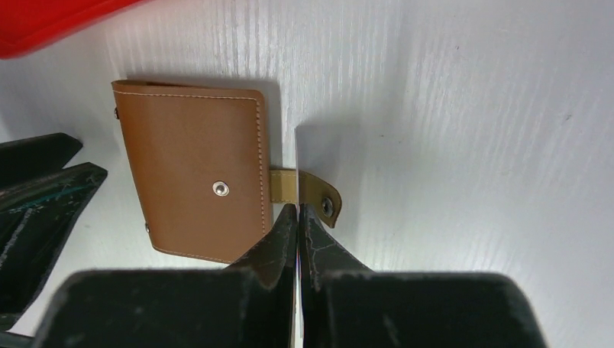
- distance camera to the surface at (47, 3): 0.119 metres
- distance camera to the surface at (168, 179): 0.177 metres
- distance camera to the surface at (365, 109): 0.153 metres
- distance camera to the surface at (481, 323): 0.031 metres
- distance camera to the surface at (15, 128): 0.196 metres
- distance camera to the surface at (432, 34): 0.134 metres
- d(the surface at (15, 128), the surface at (47, 3)): 0.118 metres
